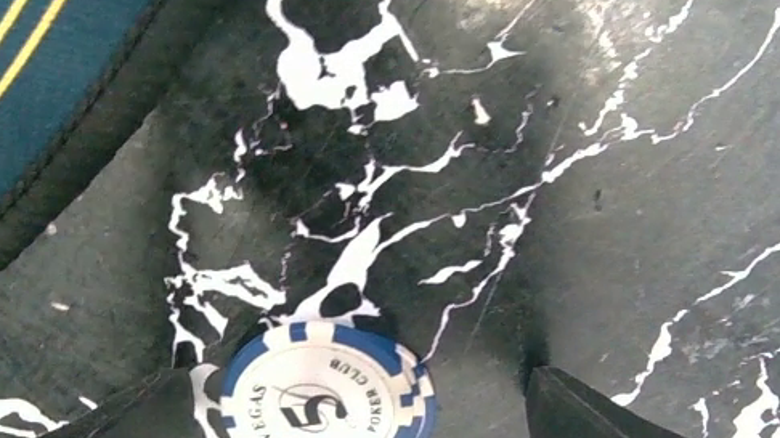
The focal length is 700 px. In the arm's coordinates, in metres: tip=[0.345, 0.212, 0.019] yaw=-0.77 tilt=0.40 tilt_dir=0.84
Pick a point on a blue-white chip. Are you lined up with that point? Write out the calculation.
Blue-white chip: pixel (329, 397)
Where the gripper would land: (358, 379)
Gap right in the picture ≈ -0.005 m
Gap up in the picture ≈ 0.001 m
Picture right, in the arm's axes = (cos(yaw), sin(yaw)) = (cos(-0.77), sin(-0.77)) = (0.718, -0.696)
Picture up, in the arm's axes = (-sin(yaw), cos(yaw)) = (0.696, 0.718)
Move = gap right × picture right + gap up × picture up = -0.005 × (0.718, -0.696) + 0.001 × (0.696, 0.718) = (-0.003, 0.004) m
Target = tip + move = (0.345, 0.212) + (-0.003, 0.004) = (0.342, 0.216) m
Length of the move = √((-0.003)² + 0.004²) = 0.005 m
Lined up (within 0.02 m)? 0.005 < 0.02, so yes
